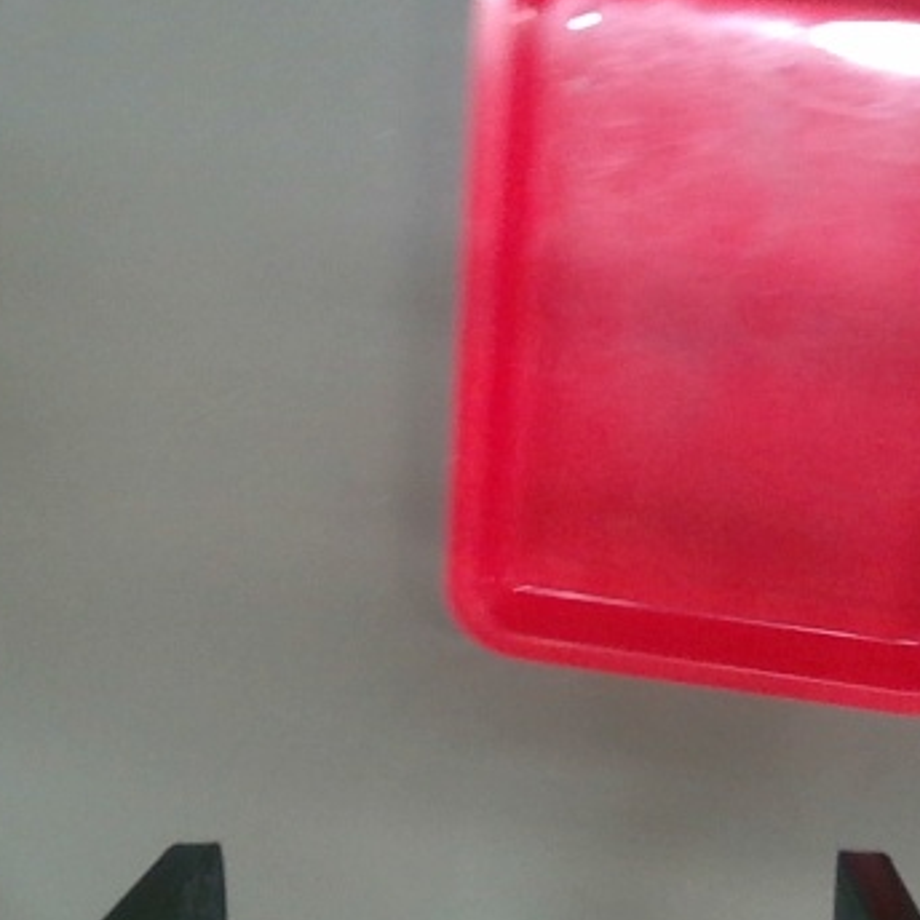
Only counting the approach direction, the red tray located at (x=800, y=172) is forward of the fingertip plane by 0.303 m.
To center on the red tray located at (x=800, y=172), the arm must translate right.
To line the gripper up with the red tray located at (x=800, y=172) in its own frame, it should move 0.097 m to the right and 0.166 m up.
